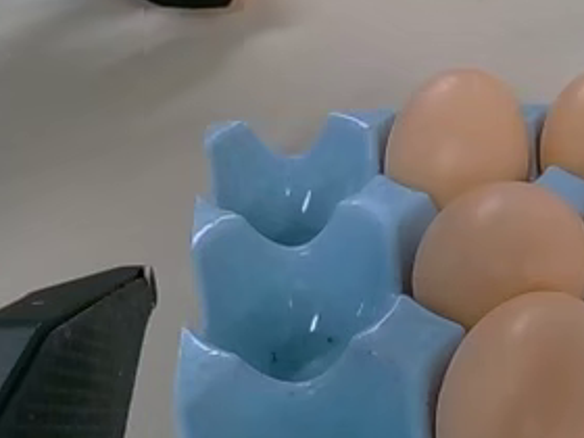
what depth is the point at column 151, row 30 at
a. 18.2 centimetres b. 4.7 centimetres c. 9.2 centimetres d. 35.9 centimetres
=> d.
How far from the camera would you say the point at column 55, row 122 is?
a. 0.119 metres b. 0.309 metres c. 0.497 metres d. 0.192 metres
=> b.
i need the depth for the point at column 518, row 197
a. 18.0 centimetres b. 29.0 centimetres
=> a.
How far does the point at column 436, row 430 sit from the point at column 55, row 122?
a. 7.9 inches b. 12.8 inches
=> a.
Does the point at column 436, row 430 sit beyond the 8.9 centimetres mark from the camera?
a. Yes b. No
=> a.
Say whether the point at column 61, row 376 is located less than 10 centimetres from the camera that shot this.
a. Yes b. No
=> a.
